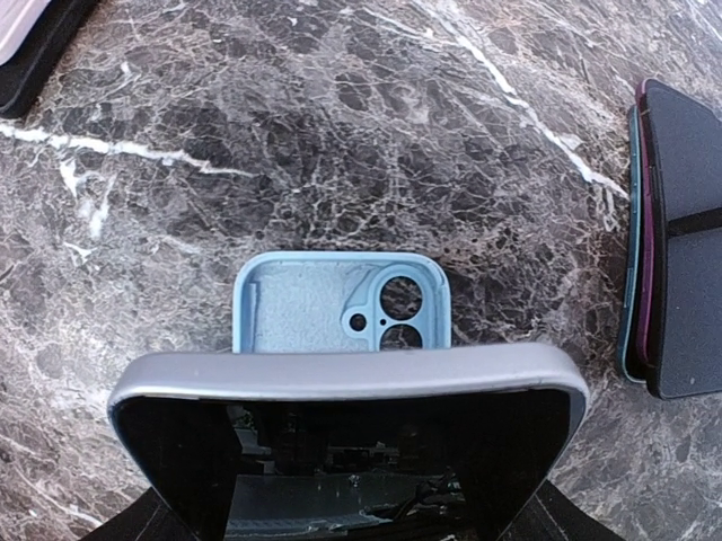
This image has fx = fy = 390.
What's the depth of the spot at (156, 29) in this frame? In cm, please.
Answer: 14.5 cm
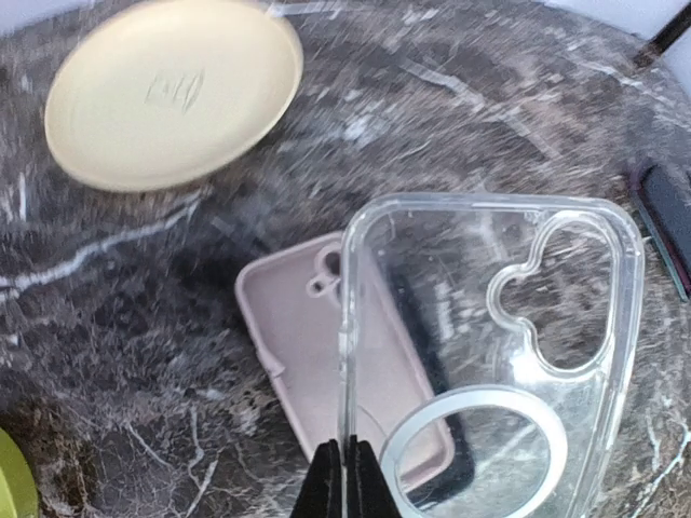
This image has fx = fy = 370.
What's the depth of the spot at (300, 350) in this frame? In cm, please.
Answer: 19.1 cm
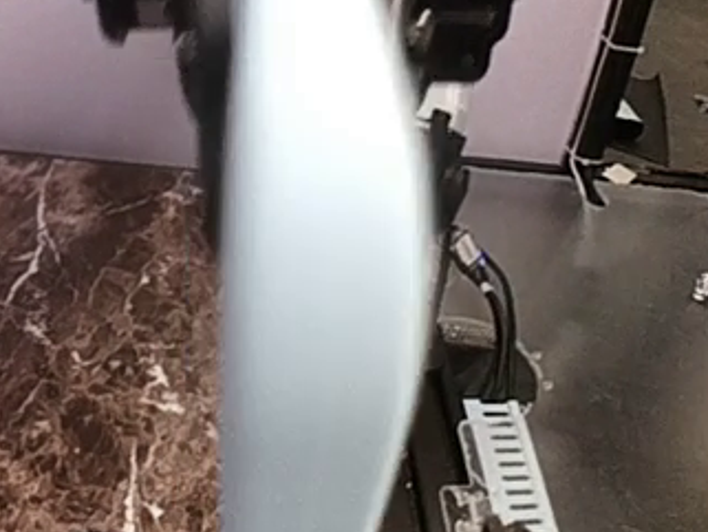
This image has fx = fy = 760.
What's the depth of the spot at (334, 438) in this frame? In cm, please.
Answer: 4.7 cm
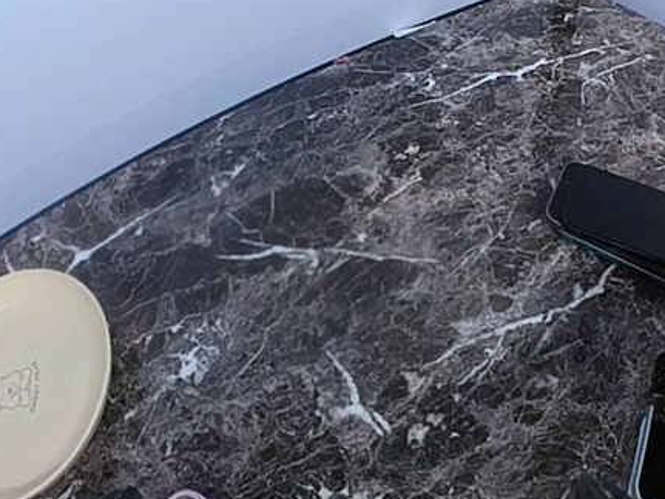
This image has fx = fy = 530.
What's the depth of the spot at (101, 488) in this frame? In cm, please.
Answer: 30.2 cm
